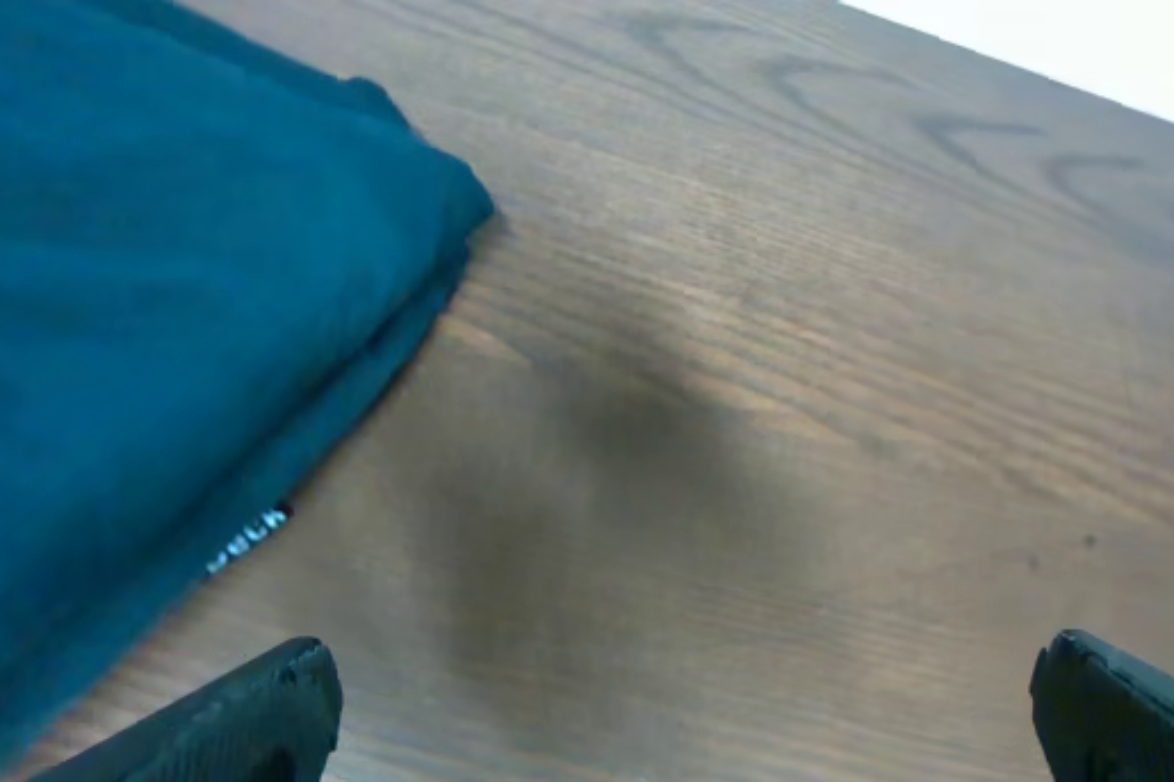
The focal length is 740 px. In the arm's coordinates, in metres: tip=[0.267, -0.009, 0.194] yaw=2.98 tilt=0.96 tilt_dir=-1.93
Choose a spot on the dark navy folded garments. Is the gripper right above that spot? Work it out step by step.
Dark navy folded garments: at (140, 297)
Spot straight below the gripper: (532, 751)
Offset right in the picture ≈ -0.124 m
Offset up in the picture ≈ 0.104 m
Picture right, in the arm's axes = (cos(yaw), sin(yaw)) = (cos(2.98), sin(2.98)) = (-0.987, 0.161)
Picture up, in the arm's axes = (-sin(yaw), cos(yaw)) = (-0.161, -0.987)
Move = offset right * picture right + offset up * picture up = -0.124 * (-0.987, 0.161) + 0.104 * (-0.161, -0.987) = (0.106, -0.123) m
Target = tip + move = (0.267, -0.009) + (0.106, -0.123) = (0.373, -0.132) m
Distance to move = sqrt(0.106^2 + (-0.123)^2) = 0.162 m
Lined up (within 0.02 m)? 0.162 >= 0.02, so no
